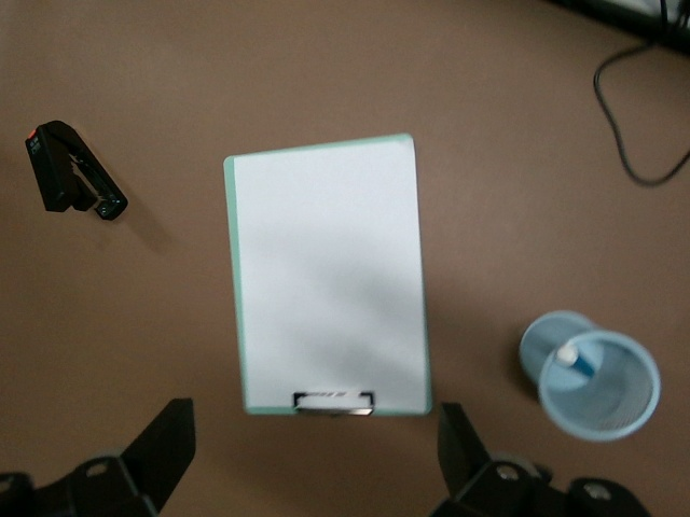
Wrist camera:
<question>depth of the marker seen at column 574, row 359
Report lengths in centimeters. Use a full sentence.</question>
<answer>From where the picture was taken, the marker seen at column 574, row 359 is about 32.0 centimeters away.</answer>
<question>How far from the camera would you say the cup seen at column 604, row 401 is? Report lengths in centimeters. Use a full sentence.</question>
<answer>The distance between the lens and the cup seen at column 604, row 401 is 37.8 centimeters.</answer>
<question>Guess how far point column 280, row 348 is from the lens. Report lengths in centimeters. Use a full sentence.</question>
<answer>From where the picture was taken, point column 280, row 348 is about 49.0 centimeters away.</answer>
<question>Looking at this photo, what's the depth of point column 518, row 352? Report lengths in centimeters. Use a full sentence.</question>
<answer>Point column 518, row 352 sits 44.1 centimeters from the camera.</answer>
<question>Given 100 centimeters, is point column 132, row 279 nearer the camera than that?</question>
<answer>yes</answer>
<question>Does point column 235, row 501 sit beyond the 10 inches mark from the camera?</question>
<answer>yes</answer>
